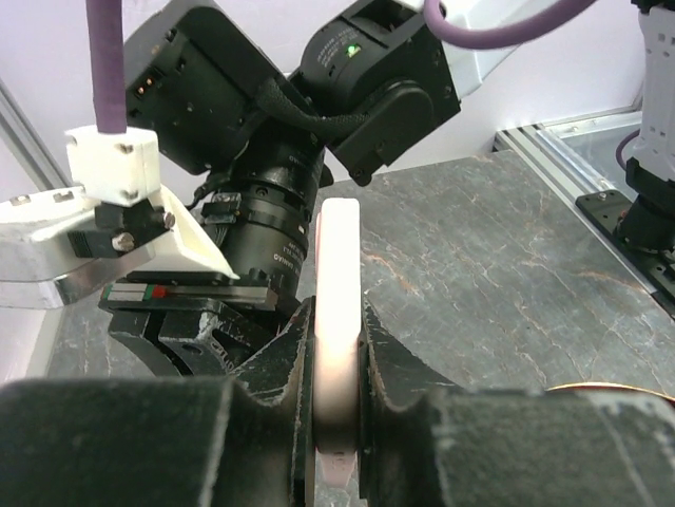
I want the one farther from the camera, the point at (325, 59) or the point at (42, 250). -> The point at (325, 59).
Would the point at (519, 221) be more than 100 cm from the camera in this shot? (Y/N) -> N.
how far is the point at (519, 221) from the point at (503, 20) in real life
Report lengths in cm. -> 42.2 cm.
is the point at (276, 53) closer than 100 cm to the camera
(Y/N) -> Y.
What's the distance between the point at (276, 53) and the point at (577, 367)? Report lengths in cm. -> 53.6 cm.
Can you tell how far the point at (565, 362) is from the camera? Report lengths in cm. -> 43.4 cm.
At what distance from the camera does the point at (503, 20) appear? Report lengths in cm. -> 20.6 cm.
